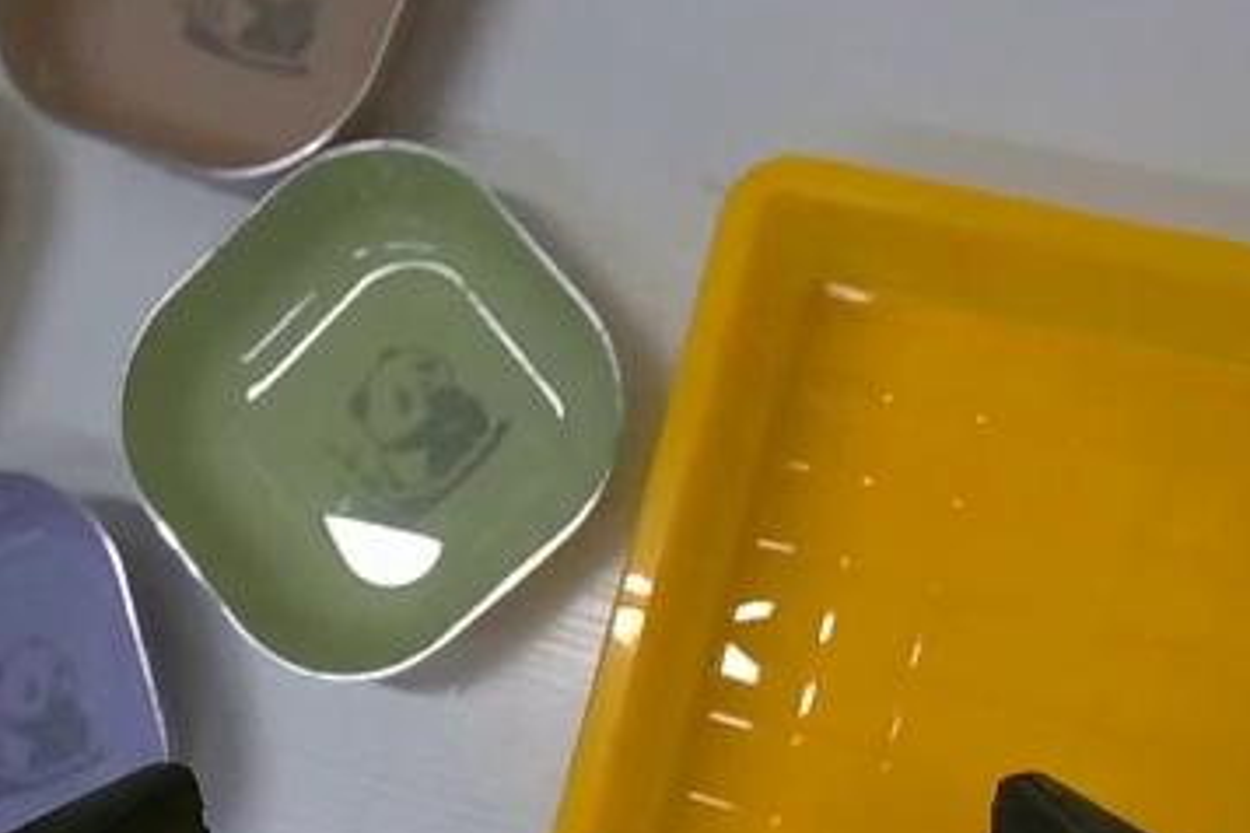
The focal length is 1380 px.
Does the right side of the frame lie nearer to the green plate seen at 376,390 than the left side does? No
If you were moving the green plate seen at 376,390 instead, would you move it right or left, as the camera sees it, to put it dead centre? Right
